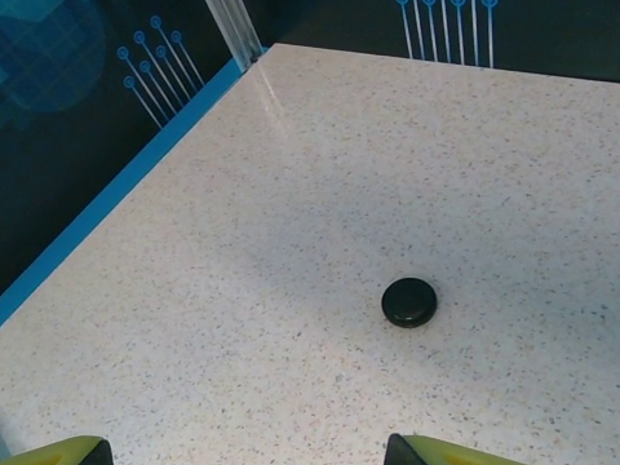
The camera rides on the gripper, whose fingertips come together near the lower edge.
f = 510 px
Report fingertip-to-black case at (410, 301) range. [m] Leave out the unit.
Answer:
0.392
